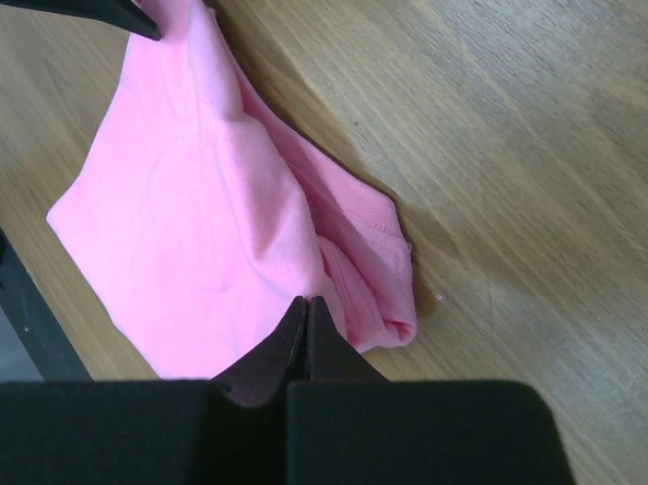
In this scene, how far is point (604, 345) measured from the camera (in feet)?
0.499

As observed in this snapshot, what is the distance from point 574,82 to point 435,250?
3.06 inches

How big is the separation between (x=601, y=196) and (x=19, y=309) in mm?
605

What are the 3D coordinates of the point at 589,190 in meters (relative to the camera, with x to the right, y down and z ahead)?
(0.089, -0.017, 0.144)

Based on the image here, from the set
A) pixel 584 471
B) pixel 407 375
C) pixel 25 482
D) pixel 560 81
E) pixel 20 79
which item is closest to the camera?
pixel 25 482

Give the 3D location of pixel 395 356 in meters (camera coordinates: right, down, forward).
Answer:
(0.034, 0.055, 0.208)

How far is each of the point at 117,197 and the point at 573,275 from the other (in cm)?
25.1

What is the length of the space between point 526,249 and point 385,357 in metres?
0.087

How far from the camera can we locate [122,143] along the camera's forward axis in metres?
0.257

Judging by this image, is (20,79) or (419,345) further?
(20,79)

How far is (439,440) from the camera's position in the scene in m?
0.031

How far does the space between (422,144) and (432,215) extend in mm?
29

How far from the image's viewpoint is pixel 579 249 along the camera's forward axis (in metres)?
0.150

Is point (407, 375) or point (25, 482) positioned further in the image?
point (407, 375)

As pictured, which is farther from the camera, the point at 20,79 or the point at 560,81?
the point at 20,79

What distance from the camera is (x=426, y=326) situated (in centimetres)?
19.3

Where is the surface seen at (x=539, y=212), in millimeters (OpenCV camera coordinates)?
(77, -11, 154)

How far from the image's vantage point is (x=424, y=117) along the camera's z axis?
0.170 metres

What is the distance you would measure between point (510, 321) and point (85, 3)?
228 millimetres

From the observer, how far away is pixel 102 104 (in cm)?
30.1

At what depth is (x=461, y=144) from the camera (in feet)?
0.540

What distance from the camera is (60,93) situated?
13.08 inches

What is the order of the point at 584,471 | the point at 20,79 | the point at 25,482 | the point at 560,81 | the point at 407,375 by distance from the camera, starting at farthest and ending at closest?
1. the point at 20,79
2. the point at 407,375
3. the point at 584,471
4. the point at 560,81
5. the point at 25,482
